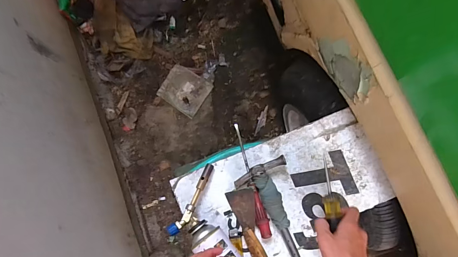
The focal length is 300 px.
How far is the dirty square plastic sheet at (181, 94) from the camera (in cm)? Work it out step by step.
Endpoints: (166, 76), (204, 102)
Physical size ≈ 16.6 cm
Size in pixels = √((204 - 166)² + (102 - 76)²) = 46 px
Depth = focal length · physical size / size in pixels = 300 · 16.6 / 46 = 108.3 cm
